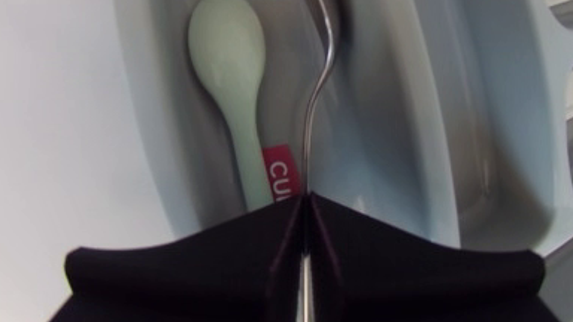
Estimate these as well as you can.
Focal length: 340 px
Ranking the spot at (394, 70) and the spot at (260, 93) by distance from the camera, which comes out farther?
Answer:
spot at (260, 93)
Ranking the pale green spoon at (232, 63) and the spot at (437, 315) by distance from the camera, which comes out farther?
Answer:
pale green spoon at (232, 63)
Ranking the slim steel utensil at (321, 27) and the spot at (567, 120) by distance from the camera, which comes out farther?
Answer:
spot at (567, 120)
